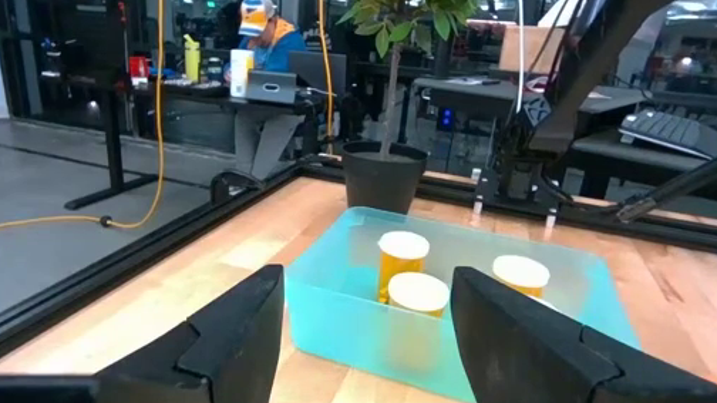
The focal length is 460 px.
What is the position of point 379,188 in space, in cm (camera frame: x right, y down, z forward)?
(2.6, -1.6, 59.9)

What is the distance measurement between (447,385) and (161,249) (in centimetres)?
32.6

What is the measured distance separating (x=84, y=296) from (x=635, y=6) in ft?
2.075

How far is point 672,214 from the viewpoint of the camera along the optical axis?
0.770 m

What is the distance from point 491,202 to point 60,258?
2.190 meters

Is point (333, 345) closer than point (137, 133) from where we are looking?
Yes

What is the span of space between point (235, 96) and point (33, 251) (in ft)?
4.248

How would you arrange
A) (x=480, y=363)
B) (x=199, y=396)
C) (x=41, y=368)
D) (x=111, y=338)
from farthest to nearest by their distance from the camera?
(x=111, y=338)
(x=41, y=368)
(x=480, y=363)
(x=199, y=396)

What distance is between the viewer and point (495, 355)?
3.25 inches

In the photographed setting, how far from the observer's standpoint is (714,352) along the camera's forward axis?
0.433m

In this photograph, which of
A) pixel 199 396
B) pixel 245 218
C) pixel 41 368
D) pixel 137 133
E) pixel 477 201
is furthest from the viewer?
pixel 137 133

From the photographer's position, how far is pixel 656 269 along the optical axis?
0.593m

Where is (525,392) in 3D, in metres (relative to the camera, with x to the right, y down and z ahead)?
(0.026, 0.030, 0.073)

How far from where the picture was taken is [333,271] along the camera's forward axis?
441 mm

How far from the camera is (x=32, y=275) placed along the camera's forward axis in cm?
195.8

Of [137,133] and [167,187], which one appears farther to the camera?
[137,133]

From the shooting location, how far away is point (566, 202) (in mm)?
728

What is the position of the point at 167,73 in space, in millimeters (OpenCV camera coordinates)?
(-1000, -668, 2346)

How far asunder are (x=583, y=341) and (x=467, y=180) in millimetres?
800

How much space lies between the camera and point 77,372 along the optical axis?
0.318 m

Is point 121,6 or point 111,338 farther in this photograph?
point 121,6

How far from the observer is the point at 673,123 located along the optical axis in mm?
1114

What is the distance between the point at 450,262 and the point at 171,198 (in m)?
2.864
